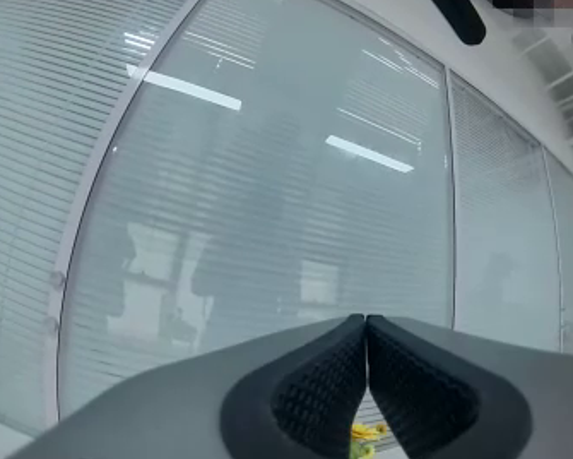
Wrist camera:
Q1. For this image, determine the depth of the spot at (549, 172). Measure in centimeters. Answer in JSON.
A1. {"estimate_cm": 109.3}

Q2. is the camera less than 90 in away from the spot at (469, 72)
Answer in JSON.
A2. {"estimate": true}

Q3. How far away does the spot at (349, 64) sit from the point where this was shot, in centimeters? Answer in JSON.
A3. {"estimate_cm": 74.9}

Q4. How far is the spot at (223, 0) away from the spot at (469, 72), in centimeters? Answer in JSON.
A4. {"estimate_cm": 120.6}

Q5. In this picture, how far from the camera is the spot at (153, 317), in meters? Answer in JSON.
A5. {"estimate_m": 0.543}

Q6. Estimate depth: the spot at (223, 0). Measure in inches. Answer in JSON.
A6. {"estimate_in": 25.8}

